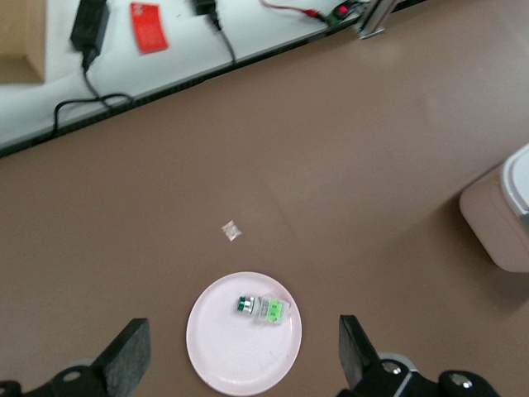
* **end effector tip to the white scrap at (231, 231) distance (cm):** 40
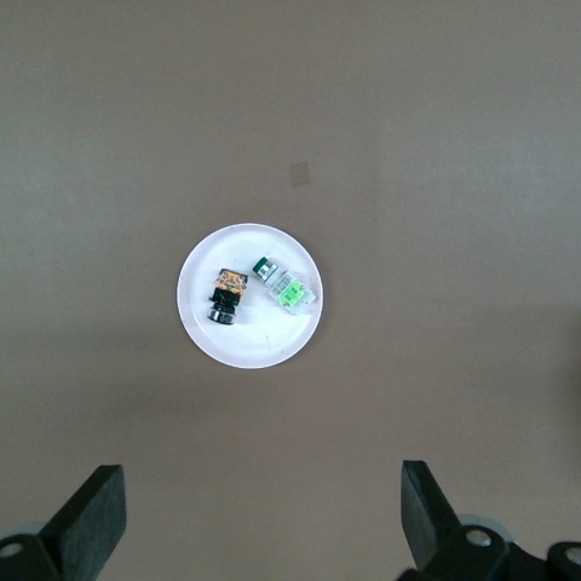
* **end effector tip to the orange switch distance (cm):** 43
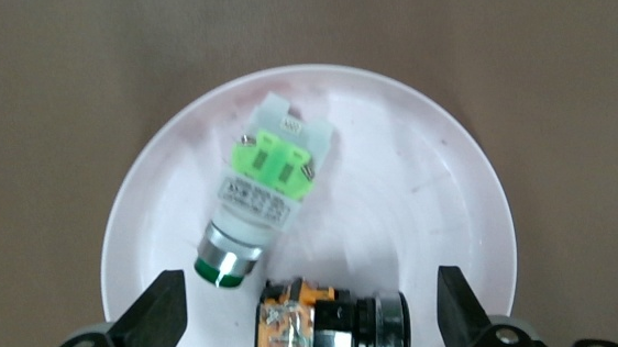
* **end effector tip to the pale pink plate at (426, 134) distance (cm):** 8
